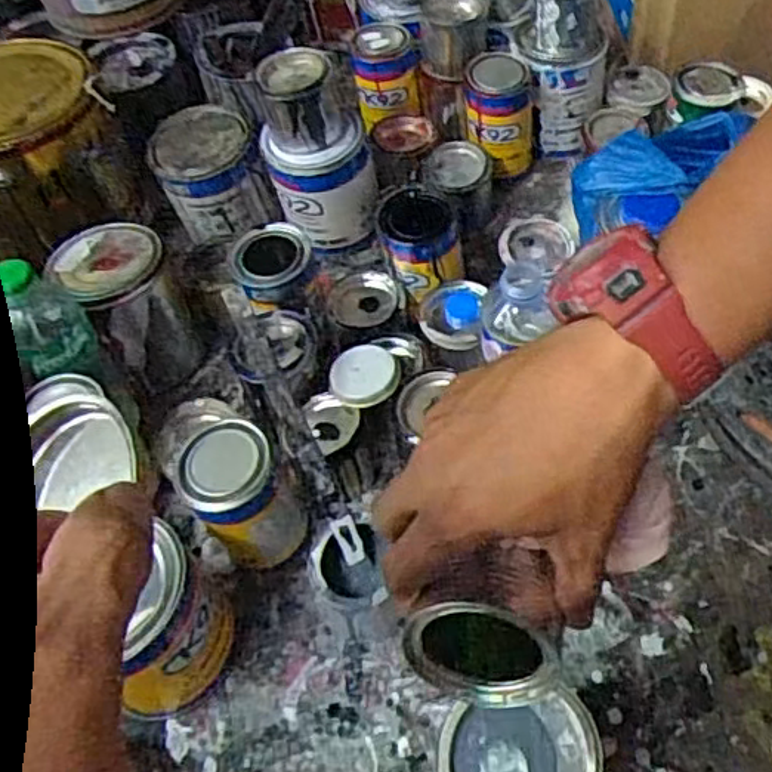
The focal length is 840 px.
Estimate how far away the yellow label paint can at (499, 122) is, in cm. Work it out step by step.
Endpoints: (499, 51), (507, 178)
Real size ≈ 13.9 cm
Size in pixels = √((507 - 499)² + (178 - 51)²) = 127 px
Distance = focal length · real size / size in pixels = 840 · 13.9 / 127 = 91.9 cm
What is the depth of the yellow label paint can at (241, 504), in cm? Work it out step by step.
Endpoints: (202, 429), (280, 566)
Real size ≈ 12.2 cm
Size in pixels = √((280 - 202)² + (566 - 429)²) = 158 px
Distance = focal length · real size / size in pixels = 840 · 12.2 / 158 = 64.9 cm
